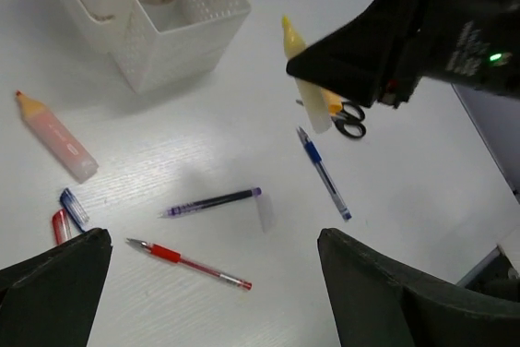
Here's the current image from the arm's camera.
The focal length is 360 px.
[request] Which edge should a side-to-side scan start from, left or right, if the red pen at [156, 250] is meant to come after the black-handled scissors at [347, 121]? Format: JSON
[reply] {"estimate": "right"}
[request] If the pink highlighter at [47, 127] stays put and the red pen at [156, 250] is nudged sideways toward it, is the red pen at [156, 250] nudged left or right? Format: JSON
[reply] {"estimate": "left"}
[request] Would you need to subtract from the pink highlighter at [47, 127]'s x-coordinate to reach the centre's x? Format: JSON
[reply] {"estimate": "no"}
